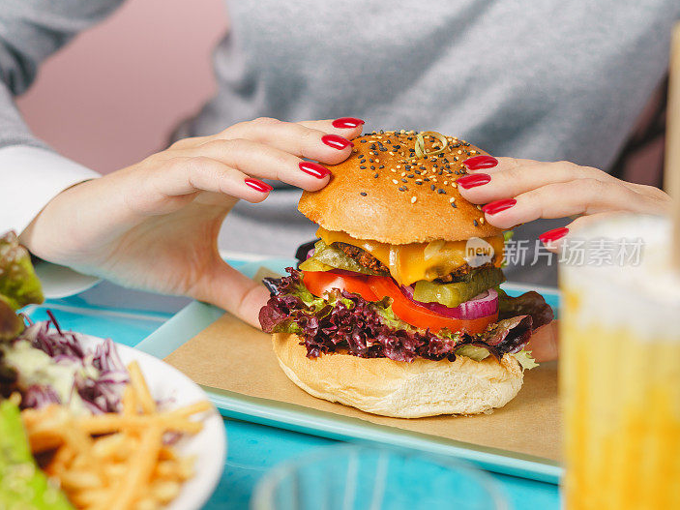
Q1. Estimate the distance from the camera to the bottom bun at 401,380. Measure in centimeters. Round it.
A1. I'd estimate 45 centimetres.

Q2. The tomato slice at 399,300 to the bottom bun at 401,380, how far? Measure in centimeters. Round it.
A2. It's about 4 centimetres.

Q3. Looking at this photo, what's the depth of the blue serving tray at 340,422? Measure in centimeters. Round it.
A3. About 43 centimetres from the camera.

